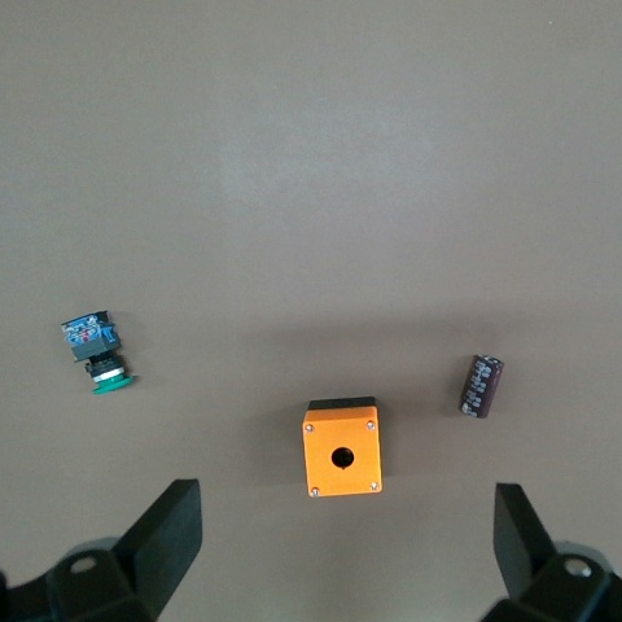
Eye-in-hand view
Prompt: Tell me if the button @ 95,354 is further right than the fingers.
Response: Nope.

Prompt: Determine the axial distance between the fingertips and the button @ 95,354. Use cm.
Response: 32.7 centimetres.

